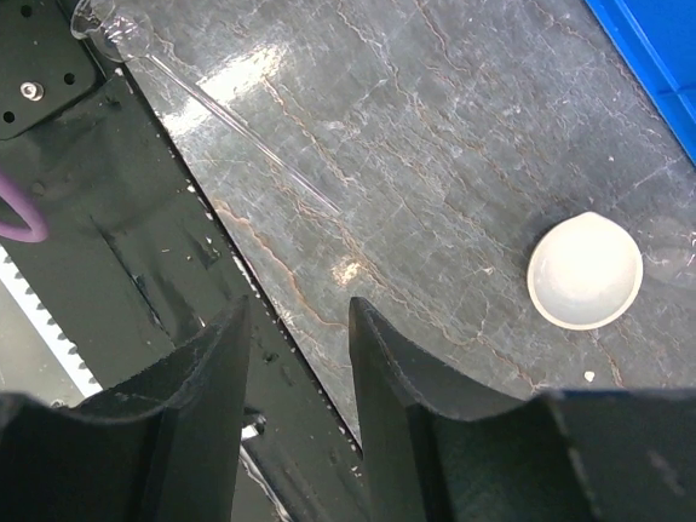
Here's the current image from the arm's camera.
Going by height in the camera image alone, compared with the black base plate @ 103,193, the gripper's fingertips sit lower.
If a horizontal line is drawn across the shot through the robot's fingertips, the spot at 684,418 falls below it.
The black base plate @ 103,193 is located 17.6 centimetres from the end effector's fingertips.
